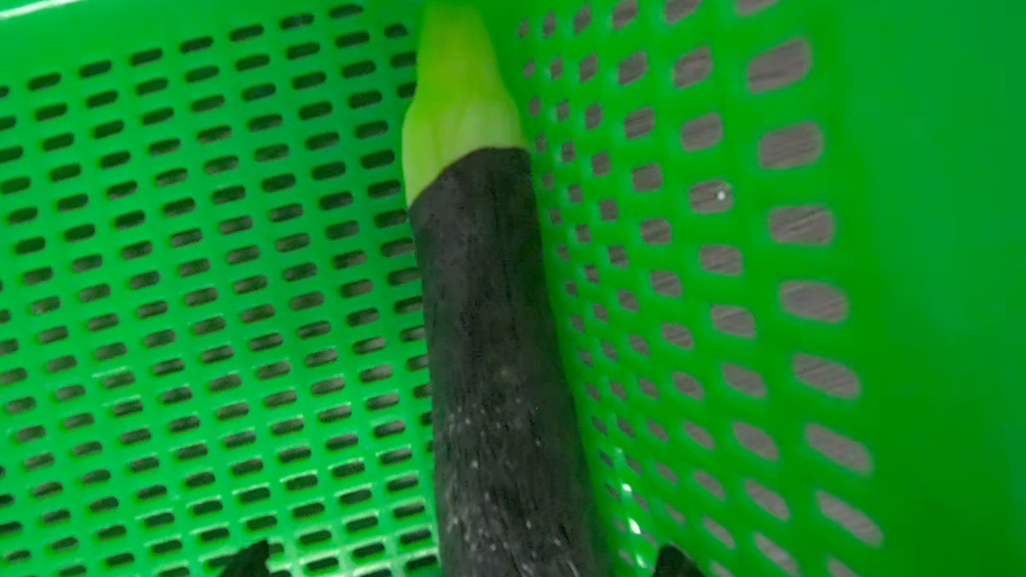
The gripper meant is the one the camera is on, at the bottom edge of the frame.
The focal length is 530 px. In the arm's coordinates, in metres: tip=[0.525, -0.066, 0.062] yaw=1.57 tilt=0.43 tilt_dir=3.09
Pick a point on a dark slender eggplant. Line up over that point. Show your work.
Dark slender eggplant: at (502, 404)
Where the gripper would land: (471, 549)
Gap right in the picture ≈ 0.006 m
Gap up in the picture ≈ 0.026 m
Picture right, in the arm's axes = (cos(yaw), sin(yaw)) = (cos(1.57), sin(1.57)) = (0.001, 1.000)
Picture up, in the arm's axes = (-sin(yaw), cos(yaw)) = (-1.000, 0.001)
Move = gap right * picture right + gap up * picture up = 0.006 * (0.001, 1.000) + 0.026 * (-1.000, 0.001) = (-0.026, 0.006) m
Target = tip + move = (0.525, -0.066) + (-0.026, 0.006) = (0.499, -0.060) m
Length of the move = sqrt((-0.026)^2 + 0.006^2) = 0.027 m
Lined up before moving (within 0.02 m)? 0.027 >= 0.02, so no
